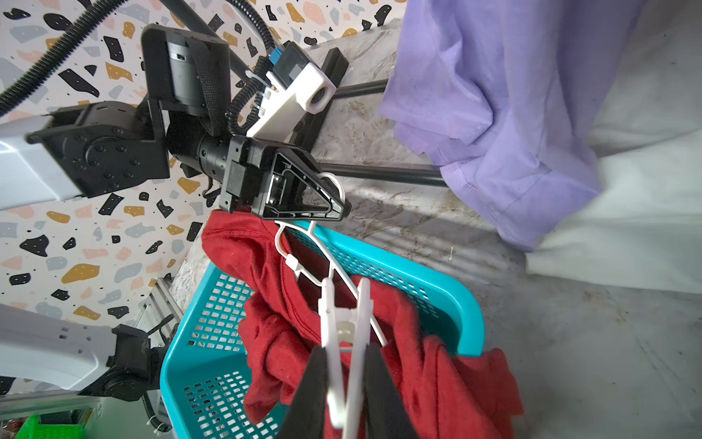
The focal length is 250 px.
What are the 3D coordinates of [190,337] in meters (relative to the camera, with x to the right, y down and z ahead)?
(-0.224, 0.161, 0.355)

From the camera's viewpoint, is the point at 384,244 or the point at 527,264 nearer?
the point at 527,264

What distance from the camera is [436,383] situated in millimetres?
157

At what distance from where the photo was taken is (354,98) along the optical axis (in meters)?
0.496

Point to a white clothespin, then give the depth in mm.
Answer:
(343, 322), 98 mm

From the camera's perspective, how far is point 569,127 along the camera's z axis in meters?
0.159

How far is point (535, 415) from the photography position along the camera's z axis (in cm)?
20.7

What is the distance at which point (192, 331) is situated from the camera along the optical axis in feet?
1.167

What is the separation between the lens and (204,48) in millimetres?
203

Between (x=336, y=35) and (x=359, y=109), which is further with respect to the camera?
(x=336, y=35)

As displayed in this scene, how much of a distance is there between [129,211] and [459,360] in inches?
30.27

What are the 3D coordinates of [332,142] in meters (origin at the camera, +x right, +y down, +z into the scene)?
(-0.026, -0.140, 0.485)

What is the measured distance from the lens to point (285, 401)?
0.234 m

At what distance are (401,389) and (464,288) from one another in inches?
3.33

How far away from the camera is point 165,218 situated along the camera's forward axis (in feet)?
2.199

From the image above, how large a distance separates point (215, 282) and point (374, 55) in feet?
1.647

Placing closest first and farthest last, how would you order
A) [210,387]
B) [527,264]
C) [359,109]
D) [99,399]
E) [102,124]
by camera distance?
[102,124], [527,264], [210,387], [359,109], [99,399]

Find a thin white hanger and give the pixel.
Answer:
[323, 247]

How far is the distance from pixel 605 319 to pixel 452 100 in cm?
26.0
